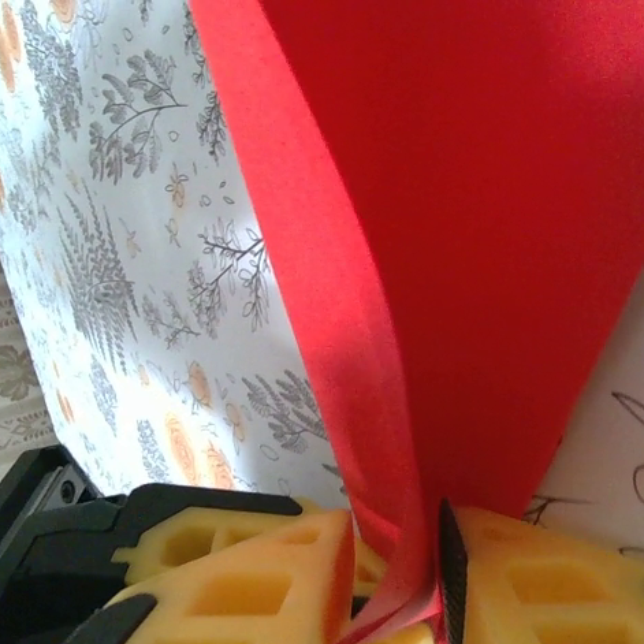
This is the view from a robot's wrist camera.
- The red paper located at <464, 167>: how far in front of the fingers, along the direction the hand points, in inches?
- Looks like 0.2 in.
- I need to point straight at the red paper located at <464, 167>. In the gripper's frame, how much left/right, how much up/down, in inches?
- You'd move 0.3 in right and 2.4 in up.
